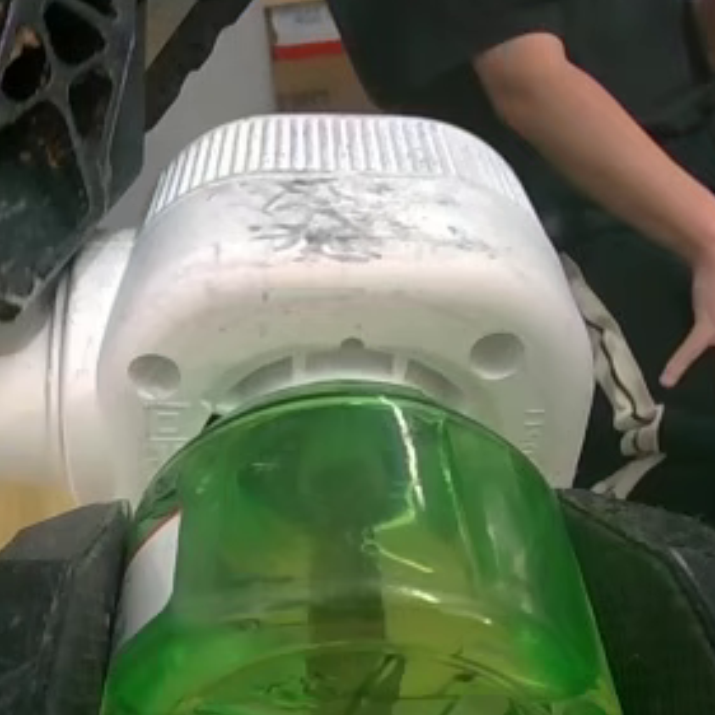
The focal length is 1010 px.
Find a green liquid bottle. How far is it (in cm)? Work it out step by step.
Position in the image: (365, 706)
Edge pixels: (118, 643), (599, 643)
Apparent size = 599 - 118 = 481 px
Real size ≈ 3.6 cm
Distance from the camera = focal length * real size / apparent size = 1010 * 3.6 / 481 = 7.6 cm
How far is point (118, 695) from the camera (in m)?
0.08
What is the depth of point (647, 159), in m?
0.82
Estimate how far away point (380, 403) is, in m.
0.08
